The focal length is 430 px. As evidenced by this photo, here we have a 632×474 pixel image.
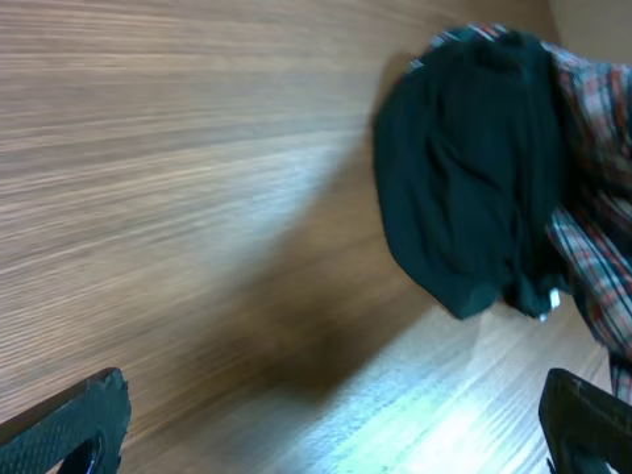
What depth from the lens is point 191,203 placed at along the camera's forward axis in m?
0.28

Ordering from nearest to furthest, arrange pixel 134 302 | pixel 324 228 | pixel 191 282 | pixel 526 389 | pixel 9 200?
pixel 9 200 < pixel 134 302 < pixel 191 282 < pixel 324 228 < pixel 526 389

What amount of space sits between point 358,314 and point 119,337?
7.01 inches

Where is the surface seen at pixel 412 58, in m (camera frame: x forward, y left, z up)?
(0.454, -0.105, 0.192)

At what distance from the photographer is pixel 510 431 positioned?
0.45 meters

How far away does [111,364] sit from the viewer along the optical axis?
0.768ft

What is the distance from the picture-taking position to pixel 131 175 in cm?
25.8

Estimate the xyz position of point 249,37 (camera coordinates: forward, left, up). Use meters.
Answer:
(0.328, 0.050, 0.152)

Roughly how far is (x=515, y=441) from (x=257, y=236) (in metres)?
0.37

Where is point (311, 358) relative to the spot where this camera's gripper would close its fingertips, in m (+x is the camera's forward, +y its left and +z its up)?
(0.215, 0.007, -0.054)

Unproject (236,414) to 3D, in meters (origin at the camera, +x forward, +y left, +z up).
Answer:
(0.270, 0.050, -0.111)

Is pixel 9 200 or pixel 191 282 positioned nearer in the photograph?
pixel 9 200

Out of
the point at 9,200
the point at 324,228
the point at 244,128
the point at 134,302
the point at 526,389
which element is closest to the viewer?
the point at 9,200

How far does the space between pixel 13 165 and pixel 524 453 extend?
0.52 meters

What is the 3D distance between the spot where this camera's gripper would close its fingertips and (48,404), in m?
0.05

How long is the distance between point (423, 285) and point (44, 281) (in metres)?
0.29

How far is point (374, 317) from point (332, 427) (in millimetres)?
92

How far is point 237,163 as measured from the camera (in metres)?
0.30

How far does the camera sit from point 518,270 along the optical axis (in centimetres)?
37.0

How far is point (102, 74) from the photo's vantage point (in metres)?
0.26

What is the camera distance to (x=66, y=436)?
0.251 feet

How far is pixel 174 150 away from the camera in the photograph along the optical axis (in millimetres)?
277

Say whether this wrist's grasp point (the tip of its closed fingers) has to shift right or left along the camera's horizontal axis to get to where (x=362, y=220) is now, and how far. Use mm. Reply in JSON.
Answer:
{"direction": "right", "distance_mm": 37}

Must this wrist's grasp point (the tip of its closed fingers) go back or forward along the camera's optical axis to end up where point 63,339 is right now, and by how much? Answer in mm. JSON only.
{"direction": "forward", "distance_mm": 128}

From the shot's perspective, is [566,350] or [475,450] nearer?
[475,450]

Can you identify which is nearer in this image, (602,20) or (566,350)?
(566,350)

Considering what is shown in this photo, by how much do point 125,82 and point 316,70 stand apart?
0.526 ft
